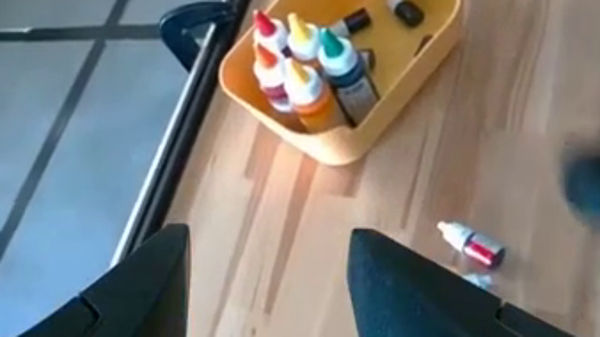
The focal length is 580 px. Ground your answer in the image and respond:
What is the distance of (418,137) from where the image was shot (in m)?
0.507

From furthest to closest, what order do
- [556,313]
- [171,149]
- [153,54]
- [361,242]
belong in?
[153,54]
[171,149]
[556,313]
[361,242]

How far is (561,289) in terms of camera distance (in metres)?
0.414

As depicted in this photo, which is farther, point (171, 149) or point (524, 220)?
point (171, 149)

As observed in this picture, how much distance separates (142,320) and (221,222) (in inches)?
18.79

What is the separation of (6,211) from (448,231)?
1894 millimetres

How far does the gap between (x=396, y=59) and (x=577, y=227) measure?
213 millimetres

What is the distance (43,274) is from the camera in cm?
174.1

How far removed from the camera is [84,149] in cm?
194.3

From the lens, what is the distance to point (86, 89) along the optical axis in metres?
2.099

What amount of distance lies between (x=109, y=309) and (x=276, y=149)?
0.488 meters

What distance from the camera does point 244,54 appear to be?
0.527 meters

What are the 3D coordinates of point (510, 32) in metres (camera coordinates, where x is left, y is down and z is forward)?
(-0.181, -0.119, 0.524)

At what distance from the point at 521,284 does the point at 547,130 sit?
0.126 m

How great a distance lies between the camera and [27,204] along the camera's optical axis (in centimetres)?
191.3

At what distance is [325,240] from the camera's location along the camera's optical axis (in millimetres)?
492

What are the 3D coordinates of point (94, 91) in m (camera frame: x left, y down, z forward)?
(0.769, -0.289, 2.074)

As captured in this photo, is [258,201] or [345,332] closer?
[345,332]

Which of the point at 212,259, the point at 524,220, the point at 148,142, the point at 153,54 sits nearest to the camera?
the point at 524,220

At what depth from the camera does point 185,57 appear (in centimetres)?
67.1

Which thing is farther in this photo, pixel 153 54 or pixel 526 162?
pixel 153 54

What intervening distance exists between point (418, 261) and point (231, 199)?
46.0cm

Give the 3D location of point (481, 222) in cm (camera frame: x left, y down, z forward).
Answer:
(-13.5, 4.1, 45.5)
